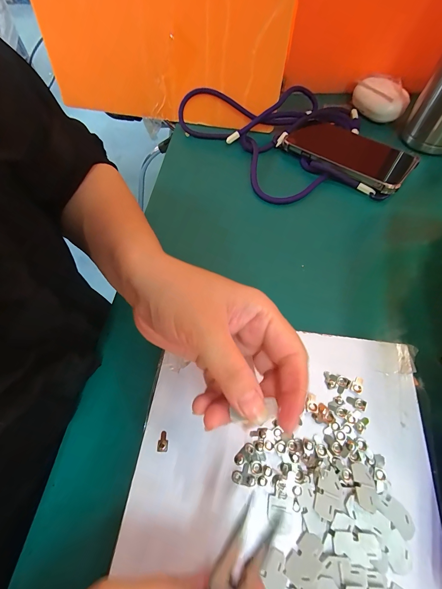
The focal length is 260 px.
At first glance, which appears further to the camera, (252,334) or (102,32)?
(102,32)

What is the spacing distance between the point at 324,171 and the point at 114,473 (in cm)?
40.0

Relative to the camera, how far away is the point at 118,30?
38.5 cm

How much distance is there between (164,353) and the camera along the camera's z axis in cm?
22.5

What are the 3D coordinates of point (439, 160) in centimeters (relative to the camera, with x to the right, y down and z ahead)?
(29.6, -18.1, 35.9)

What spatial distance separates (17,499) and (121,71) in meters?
0.569

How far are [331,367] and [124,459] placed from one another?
188 mm

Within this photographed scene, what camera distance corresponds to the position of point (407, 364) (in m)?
0.215

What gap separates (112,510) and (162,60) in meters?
0.534

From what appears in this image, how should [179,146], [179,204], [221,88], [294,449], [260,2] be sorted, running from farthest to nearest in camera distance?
[179,204], [179,146], [221,88], [260,2], [294,449]

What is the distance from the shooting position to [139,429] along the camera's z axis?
23.2 cm

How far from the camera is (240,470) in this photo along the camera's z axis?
0.617 ft

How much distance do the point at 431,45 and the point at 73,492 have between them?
0.880m

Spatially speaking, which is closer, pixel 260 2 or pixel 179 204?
pixel 260 2

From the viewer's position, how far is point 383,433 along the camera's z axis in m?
0.196

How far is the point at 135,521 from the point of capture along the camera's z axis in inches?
6.82

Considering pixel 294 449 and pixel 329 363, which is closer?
pixel 294 449

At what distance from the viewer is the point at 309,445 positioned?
0.193 metres

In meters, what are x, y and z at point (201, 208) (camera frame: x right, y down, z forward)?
(-0.035, -0.155, 0.476)

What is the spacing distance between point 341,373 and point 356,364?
0.015m

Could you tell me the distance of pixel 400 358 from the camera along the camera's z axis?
0.220m

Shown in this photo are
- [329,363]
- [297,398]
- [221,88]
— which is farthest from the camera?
[221,88]

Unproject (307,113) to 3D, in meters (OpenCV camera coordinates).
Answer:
(0.128, -0.267, 0.392)
